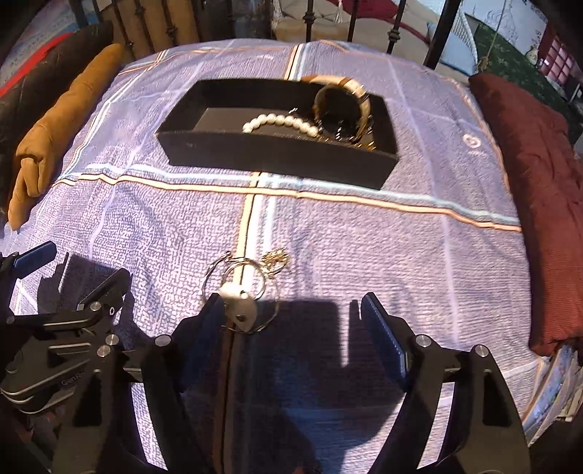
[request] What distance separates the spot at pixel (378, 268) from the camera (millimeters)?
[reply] Approximately 148mm.
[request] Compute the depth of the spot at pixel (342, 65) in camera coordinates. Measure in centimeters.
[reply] Approximately 26.7cm.
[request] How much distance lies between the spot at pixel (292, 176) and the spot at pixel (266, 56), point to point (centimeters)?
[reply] Approximately 25.1cm.
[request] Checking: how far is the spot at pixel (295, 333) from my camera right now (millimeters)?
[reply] Approximately 130mm.
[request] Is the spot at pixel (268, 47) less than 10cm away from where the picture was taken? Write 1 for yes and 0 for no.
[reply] 0
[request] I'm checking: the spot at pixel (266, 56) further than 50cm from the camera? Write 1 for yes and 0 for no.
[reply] 0
